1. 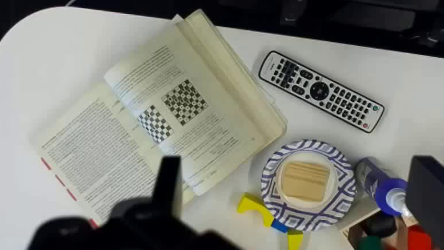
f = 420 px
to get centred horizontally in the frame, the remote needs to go left.
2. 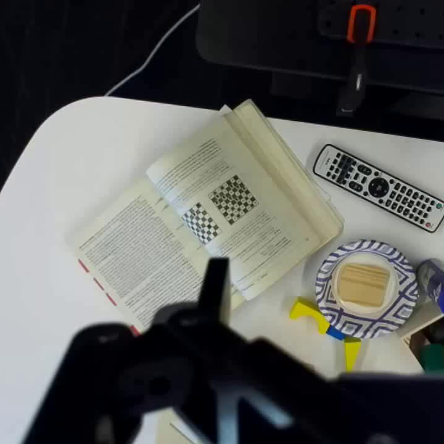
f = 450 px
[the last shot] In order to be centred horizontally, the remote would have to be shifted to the left.
